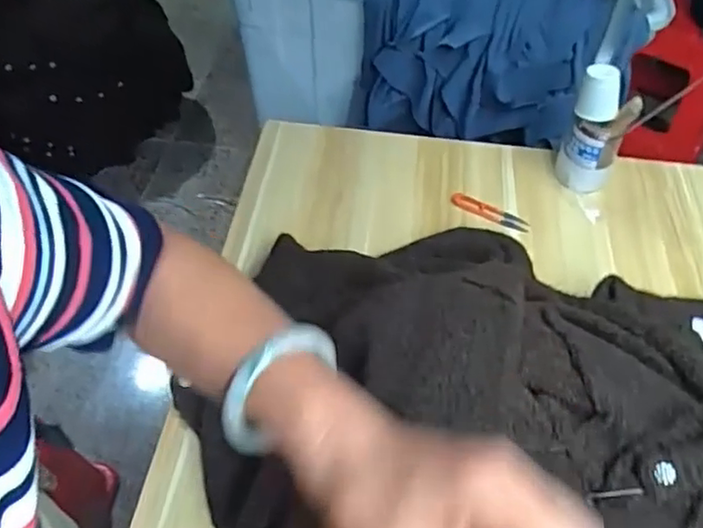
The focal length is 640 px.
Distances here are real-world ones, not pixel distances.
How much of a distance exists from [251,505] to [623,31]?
1037mm

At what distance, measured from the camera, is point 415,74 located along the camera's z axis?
1.262 metres

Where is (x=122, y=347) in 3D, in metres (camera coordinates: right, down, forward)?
(-0.540, 0.197, 1.526)

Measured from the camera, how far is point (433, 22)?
1214 millimetres

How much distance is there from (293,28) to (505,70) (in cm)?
46.2

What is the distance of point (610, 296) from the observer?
728 millimetres

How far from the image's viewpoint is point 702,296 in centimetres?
86.0

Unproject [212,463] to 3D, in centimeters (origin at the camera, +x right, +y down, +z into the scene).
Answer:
(-13.9, 20.1, 64.7)

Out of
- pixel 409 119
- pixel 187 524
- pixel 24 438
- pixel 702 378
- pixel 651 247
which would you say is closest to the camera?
pixel 24 438

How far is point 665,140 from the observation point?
1996mm

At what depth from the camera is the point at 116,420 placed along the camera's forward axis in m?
1.445

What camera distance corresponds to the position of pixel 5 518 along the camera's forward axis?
30.7 centimetres

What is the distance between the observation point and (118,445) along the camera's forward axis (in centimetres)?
141.7

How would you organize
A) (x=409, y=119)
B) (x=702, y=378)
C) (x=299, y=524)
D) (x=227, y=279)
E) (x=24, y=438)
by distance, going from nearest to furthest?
(x=24, y=438)
(x=227, y=279)
(x=299, y=524)
(x=702, y=378)
(x=409, y=119)

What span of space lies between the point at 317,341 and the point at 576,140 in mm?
721

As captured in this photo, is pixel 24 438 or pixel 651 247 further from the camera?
pixel 651 247

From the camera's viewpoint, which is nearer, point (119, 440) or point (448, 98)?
point (448, 98)

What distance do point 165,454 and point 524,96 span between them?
0.923 m

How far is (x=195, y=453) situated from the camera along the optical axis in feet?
2.282

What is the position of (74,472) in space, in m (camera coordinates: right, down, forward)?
(-0.591, 0.444, 1.379)

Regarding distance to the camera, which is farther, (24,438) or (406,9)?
(406,9)

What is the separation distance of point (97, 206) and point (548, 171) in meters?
0.800

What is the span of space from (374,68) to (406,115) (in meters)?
0.124
